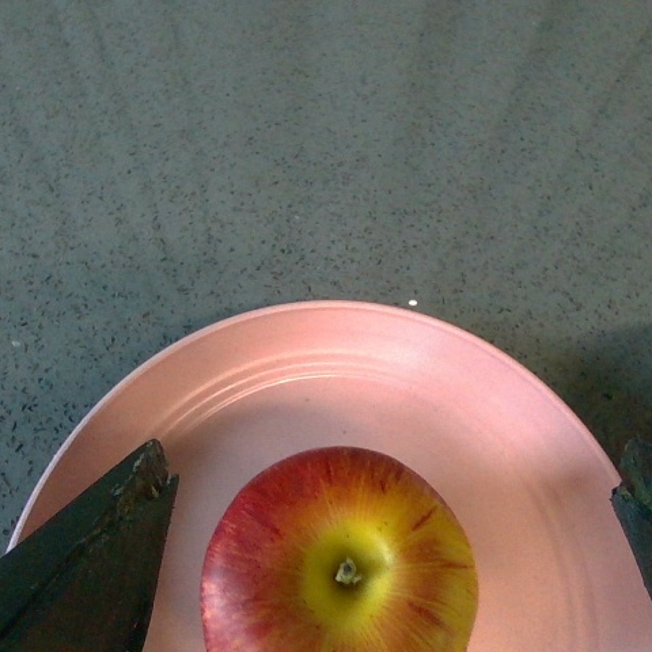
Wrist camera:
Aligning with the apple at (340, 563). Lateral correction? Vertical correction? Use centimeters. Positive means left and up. (0.8, -3.8)
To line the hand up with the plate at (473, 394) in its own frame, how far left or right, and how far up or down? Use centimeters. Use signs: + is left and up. (-4.3, -5.3)
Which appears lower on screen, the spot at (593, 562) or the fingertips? the spot at (593, 562)
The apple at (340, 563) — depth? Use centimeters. 12.3
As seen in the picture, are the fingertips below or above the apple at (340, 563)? above
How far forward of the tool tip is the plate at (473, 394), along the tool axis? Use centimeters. 8.9
